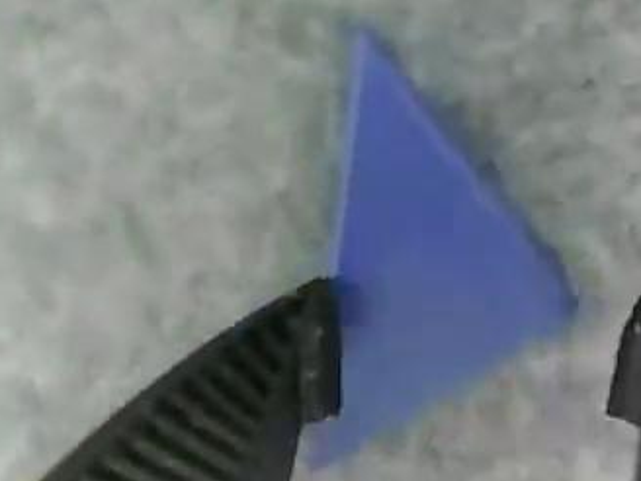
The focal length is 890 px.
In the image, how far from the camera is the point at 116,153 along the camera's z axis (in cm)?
12.4

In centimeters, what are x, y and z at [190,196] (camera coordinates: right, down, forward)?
(-1.8, -0.6, 12.6)

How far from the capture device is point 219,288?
0.133m

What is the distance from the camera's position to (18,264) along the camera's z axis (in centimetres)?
13.3

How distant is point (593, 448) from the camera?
14.1 cm

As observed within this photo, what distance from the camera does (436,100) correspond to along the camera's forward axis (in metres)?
0.116

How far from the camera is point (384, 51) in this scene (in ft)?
0.372

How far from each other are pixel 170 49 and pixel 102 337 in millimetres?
47

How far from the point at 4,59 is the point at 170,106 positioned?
2.2 cm

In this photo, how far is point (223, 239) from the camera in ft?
0.422

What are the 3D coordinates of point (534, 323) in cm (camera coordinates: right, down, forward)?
(3.1, 1.2, 12.7)

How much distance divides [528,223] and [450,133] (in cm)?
1.8

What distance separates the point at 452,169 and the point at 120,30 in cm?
4.7

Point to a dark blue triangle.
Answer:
[430, 241]

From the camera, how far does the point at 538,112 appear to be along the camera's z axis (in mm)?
116
